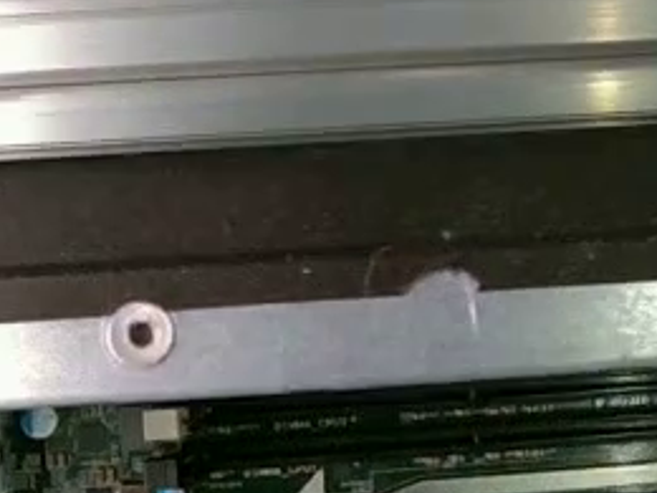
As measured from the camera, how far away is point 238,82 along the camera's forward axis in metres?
0.260

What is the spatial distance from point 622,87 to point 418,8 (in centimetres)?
5.7

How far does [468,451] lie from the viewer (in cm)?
22.6

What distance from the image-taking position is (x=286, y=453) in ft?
0.729

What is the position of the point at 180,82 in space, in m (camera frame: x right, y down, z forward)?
(-0.039, -0.043, 0.259)

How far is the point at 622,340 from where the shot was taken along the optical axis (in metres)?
0.078

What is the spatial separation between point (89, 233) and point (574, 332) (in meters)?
0.037

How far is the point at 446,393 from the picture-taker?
225 mm

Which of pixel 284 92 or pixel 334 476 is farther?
pixel 284 92

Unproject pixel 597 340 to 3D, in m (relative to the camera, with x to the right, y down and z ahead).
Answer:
(0.020, 0.007, 0.078)

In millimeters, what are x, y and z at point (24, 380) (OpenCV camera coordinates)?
(-23, 10, 73)

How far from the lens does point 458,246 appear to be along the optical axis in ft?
0.251

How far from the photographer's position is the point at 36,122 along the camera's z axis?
0.255 meters

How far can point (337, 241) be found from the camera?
3.00 inches

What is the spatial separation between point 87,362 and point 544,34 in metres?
0.213

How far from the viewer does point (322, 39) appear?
0.260m

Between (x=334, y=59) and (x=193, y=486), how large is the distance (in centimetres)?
11.4

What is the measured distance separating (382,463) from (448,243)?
6.22 inches
